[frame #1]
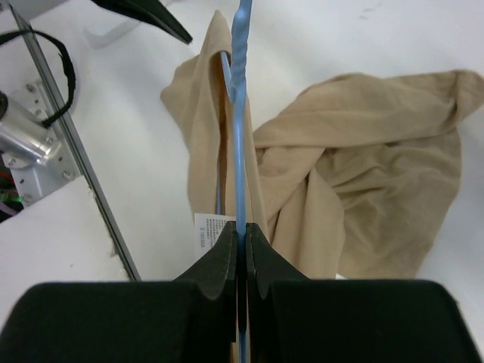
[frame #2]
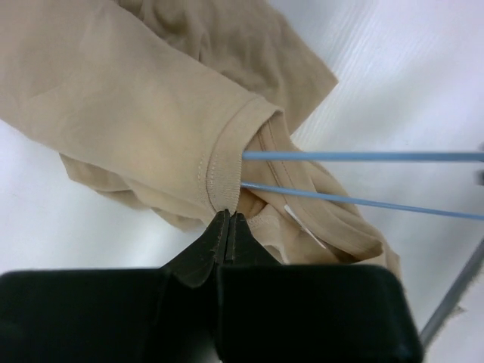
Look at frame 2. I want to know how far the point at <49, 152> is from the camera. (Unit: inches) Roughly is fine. 11 inches
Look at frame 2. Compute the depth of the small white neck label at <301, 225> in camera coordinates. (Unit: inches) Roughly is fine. 10 inches
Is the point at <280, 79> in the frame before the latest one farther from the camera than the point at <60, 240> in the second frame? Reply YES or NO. YES
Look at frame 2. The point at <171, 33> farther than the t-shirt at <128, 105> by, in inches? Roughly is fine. 4 inches
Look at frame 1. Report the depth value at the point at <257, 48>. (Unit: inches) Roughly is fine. 18 inches
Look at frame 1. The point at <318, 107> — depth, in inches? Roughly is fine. 14 inches
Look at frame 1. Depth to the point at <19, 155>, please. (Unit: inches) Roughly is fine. 16 inches
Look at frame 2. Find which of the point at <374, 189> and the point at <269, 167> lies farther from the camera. the point at <374, 189>
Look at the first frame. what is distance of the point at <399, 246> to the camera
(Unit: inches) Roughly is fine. 13 inches
